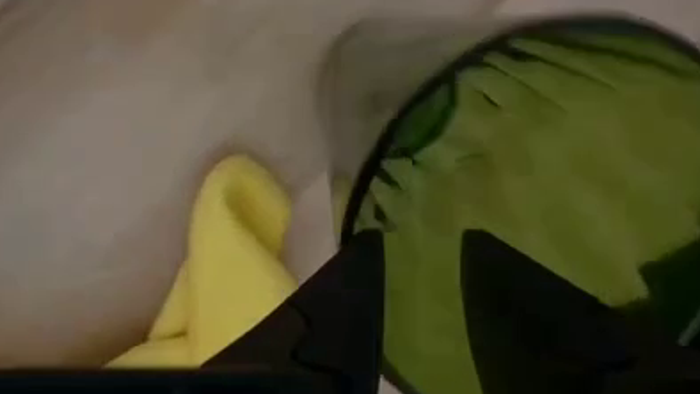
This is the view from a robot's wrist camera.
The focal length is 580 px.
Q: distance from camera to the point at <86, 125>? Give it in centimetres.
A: approx. 23.8 cm
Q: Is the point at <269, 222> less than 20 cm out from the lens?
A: no
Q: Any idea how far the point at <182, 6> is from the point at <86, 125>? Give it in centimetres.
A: approx. 6.3 cm
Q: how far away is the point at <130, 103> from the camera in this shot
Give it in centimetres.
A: approx. 23.9 cm
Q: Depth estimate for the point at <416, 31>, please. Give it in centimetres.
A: approx. 25.2 cm
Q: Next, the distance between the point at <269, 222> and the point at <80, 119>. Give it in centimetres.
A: approx. 8.8 cm
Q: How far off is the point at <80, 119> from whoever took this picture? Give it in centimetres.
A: approx. 23.7 cm
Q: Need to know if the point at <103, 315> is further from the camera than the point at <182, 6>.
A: yes
